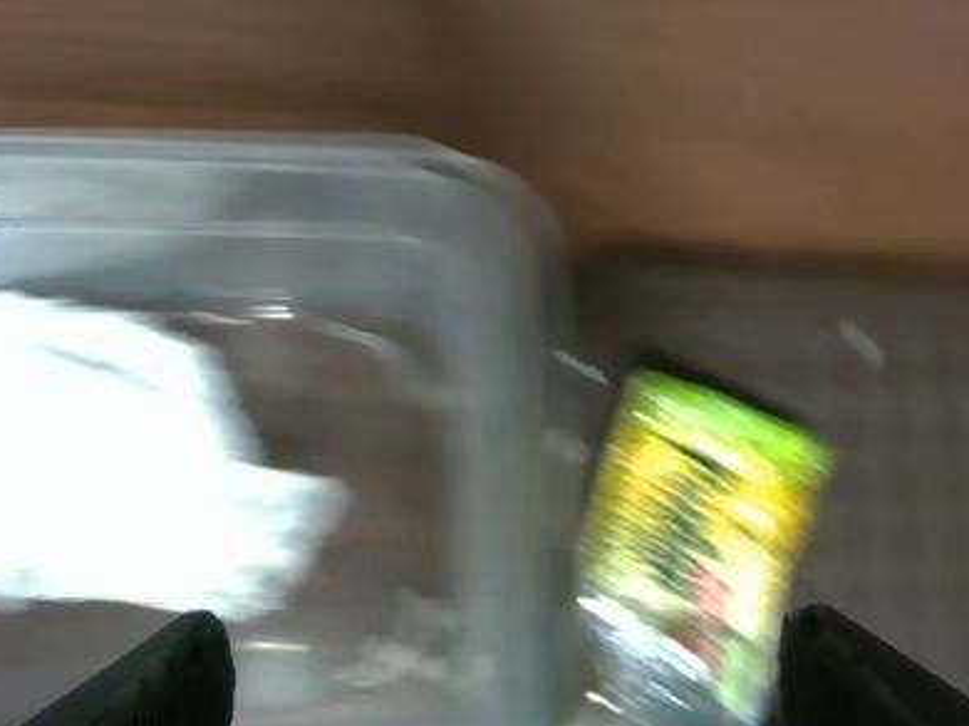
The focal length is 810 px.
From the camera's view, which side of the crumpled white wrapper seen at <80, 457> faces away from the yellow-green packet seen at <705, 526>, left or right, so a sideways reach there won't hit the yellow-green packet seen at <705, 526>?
left
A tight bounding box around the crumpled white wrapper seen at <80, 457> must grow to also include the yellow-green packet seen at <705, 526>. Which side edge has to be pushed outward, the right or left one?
right
